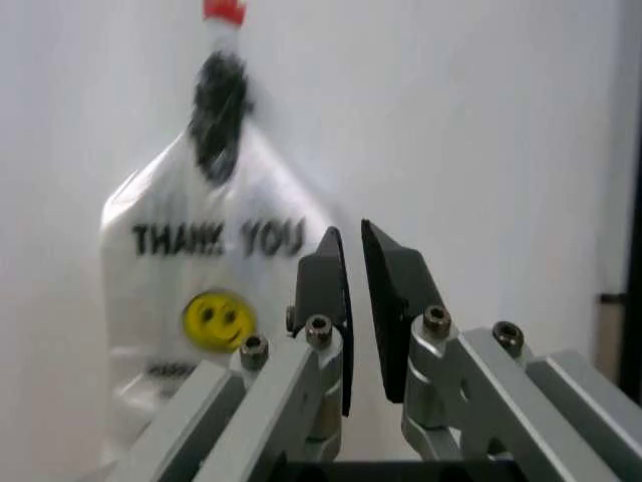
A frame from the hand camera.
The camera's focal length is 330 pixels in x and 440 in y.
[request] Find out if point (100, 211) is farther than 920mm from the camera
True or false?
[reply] false
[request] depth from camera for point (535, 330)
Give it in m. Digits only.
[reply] 0.436
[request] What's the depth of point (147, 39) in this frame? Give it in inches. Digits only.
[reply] 18.0
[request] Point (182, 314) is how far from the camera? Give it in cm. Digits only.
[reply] 45.2
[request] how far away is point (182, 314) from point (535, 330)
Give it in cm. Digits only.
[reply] 48.3
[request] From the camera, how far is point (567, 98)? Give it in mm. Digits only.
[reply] 415
